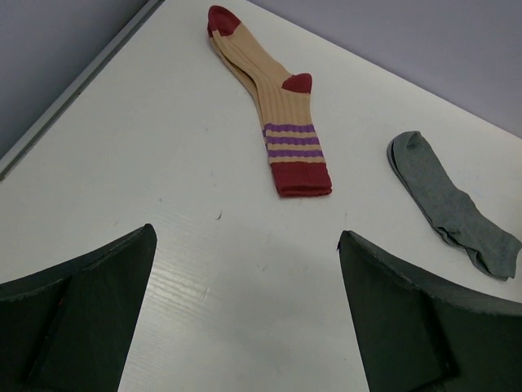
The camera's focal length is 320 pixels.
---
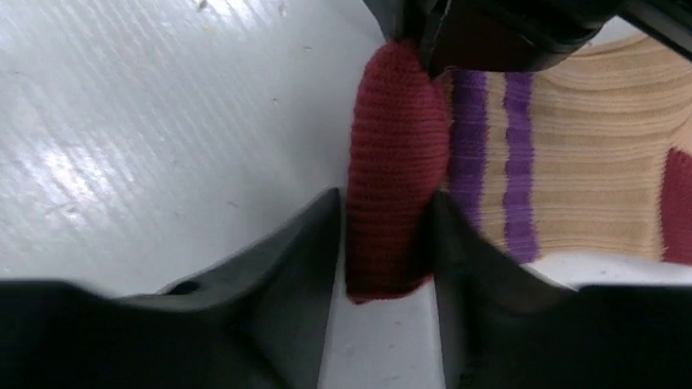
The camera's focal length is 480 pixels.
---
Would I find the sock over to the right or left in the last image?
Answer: right
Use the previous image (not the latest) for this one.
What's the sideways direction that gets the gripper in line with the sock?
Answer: right
